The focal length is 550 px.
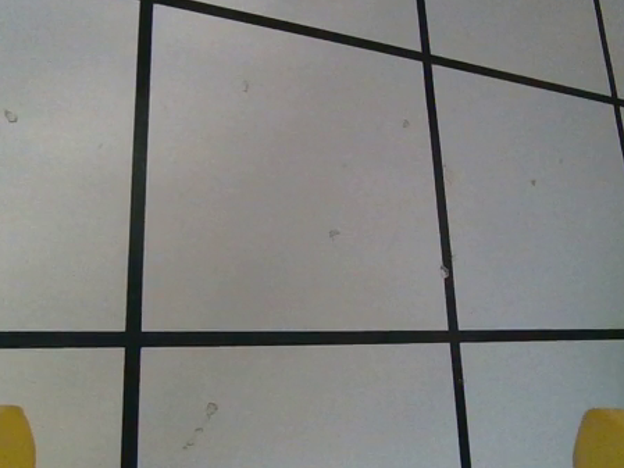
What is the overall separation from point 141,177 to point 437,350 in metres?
0.104

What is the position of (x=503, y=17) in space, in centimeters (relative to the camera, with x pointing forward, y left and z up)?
(22.5, -7.8, 8.8)

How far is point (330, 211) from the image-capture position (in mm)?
169

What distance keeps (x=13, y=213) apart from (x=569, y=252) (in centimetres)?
18.6

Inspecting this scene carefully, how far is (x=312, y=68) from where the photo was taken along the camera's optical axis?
0.588ft

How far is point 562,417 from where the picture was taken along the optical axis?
189mm

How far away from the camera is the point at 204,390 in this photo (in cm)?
14.1

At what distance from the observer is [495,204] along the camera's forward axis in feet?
0.651

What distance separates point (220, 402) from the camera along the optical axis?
142 millimetres

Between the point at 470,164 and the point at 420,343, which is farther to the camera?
the point at 470,164

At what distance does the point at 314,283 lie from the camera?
0.162 meters

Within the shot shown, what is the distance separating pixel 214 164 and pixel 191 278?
34 mm

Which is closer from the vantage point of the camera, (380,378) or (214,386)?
(214,386)

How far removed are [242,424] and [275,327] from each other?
2.7cm

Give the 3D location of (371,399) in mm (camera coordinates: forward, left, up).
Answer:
(160, -17, -48)

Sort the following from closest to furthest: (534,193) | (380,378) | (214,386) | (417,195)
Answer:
(214,386) < (380,378) < (417,195) < (534,193)

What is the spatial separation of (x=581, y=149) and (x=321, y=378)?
5.82 inches

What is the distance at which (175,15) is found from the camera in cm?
16.3

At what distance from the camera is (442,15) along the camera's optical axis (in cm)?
21.0

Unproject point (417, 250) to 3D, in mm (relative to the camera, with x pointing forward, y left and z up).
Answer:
(180, -34, -5)

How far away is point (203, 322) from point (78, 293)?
0.106 feet

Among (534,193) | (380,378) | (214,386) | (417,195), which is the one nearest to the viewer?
(214,386)
